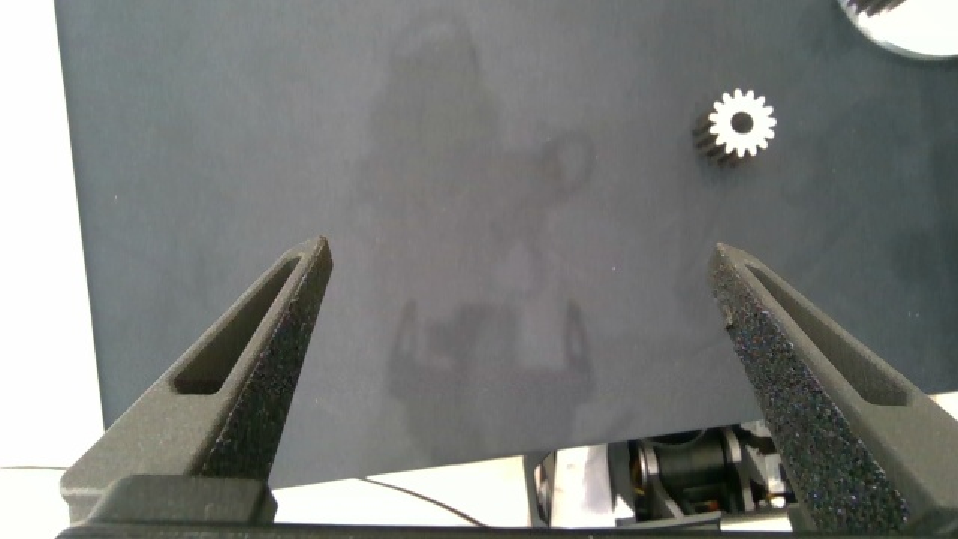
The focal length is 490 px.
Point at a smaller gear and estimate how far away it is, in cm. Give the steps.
Location: (734, 134)
Edge pixels: (714, 106), (758, 151)
Span in the image = sqrt((758 - 714)^2 + (151 - 106)^2) = 63 px
True span: about 4.0 cm
Depth = focal length * true span / span in the image = 490 * 4.0 / 63 = 31.1 cm
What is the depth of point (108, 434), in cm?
6.8
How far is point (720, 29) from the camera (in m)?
0.34
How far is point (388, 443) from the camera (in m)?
0.32
